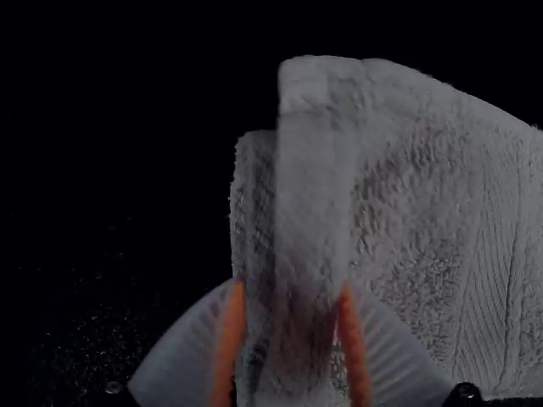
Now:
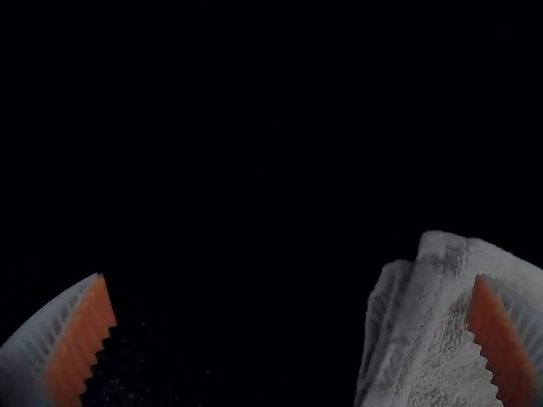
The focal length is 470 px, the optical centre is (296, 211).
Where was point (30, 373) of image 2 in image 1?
on the gripper
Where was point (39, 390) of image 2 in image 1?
on the gripper
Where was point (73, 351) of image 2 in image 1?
on the gripper
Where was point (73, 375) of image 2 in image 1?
on the gripper
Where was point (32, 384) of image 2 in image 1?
on the gripper
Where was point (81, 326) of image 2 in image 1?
on the gripper
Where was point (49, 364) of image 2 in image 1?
on the gripper
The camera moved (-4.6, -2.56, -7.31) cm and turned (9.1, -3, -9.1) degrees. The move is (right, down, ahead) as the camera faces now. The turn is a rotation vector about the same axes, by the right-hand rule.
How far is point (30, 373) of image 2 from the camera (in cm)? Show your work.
Match in image 1: it moves with the camera, so can't triangulate
Estimated depth ≈ 8.0 cm
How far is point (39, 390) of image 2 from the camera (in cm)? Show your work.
Match in image 1: it moves with the camera, so can't triangulate
Estimated depth ≈ 7.7 cm
